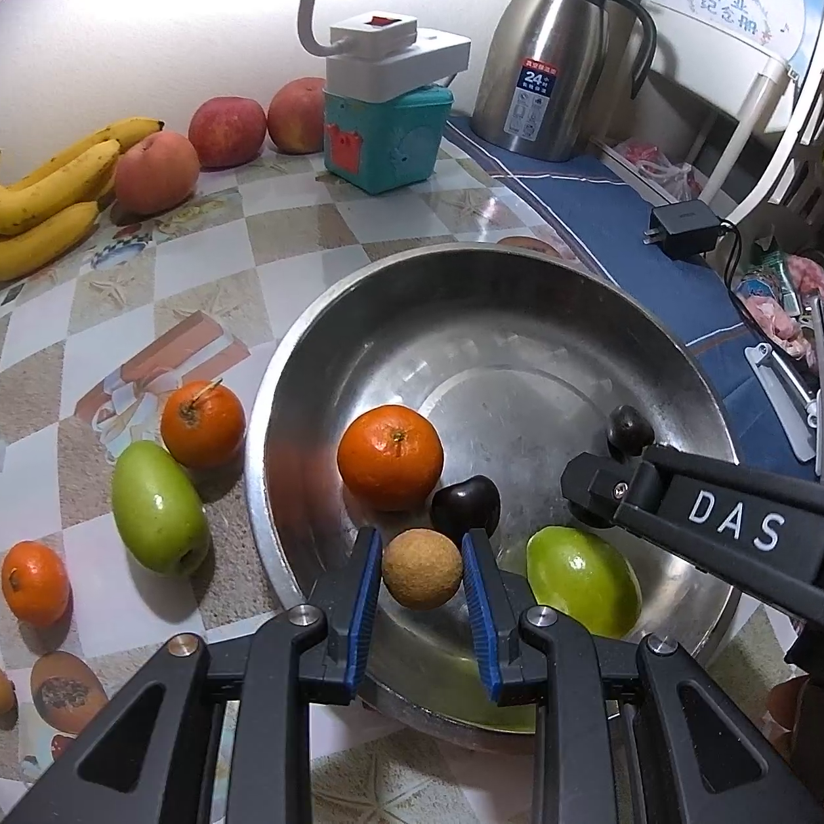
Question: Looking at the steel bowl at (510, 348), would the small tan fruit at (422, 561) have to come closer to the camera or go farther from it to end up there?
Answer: Farther.

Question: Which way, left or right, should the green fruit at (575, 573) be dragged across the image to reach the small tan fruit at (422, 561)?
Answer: Left.

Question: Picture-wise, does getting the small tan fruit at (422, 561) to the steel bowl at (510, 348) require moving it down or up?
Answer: Up.

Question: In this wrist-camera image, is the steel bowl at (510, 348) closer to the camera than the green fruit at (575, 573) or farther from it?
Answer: Farther.

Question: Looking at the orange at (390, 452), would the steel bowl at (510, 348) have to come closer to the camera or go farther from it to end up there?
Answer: Closer.

